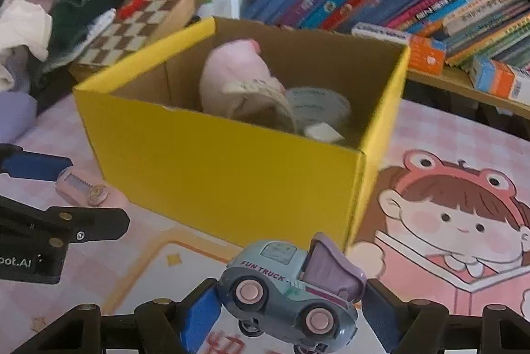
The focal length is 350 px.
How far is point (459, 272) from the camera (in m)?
0.261
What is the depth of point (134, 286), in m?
0.244
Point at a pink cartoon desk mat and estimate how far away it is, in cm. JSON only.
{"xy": [463, 228], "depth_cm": 29.6}
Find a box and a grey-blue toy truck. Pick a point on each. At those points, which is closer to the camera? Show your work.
Box: at (227, 168), depth ≈ 21.7 cm
Grey-blue toy truck: at (292, 298), depth ≈ 12.2 cm
Depths: 12.2 < 21.7
Answer: grey-blue toy truck
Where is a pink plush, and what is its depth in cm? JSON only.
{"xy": [232, 78], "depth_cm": 31.1}
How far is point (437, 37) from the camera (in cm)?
47.6
